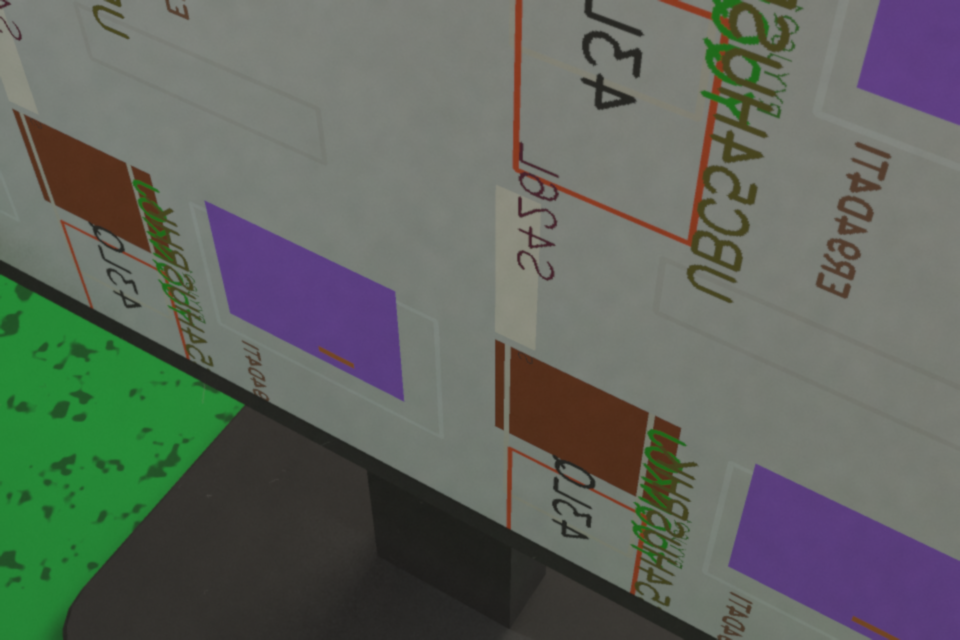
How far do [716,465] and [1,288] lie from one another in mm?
373

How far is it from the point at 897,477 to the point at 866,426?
0.015m

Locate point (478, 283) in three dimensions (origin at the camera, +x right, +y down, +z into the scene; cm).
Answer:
(0.0, -0.9, 32.7)

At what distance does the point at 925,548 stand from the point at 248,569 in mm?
264

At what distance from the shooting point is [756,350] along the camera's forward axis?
0.289 meters

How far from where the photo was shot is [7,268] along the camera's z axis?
1.559ft

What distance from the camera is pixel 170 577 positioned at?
49.1cm

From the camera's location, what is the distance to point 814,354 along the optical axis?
28.0 centimetres

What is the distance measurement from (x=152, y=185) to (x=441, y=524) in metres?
0.147

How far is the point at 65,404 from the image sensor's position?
55.2cm

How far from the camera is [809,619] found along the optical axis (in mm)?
350

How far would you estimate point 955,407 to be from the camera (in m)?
0.268

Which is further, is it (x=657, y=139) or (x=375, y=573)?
(x=375, y=573)

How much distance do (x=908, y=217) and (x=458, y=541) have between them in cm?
24.3

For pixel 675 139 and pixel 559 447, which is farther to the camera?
pixel 559 447

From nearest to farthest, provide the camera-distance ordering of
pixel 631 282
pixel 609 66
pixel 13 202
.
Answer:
1. pixel 609 66
2. pixel 631 282
3. pixel 13 202

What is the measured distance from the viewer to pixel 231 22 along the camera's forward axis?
31.0 cm

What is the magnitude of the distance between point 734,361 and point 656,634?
0.207 metres

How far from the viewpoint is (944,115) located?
0.224 meters

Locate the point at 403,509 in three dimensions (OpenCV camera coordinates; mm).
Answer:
(-25, 63, 458)

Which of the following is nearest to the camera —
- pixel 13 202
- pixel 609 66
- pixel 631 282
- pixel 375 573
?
pixel 609 66

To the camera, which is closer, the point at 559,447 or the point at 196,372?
the point at 559,447

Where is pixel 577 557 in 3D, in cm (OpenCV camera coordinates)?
(2.8, 6.7, 39.4)
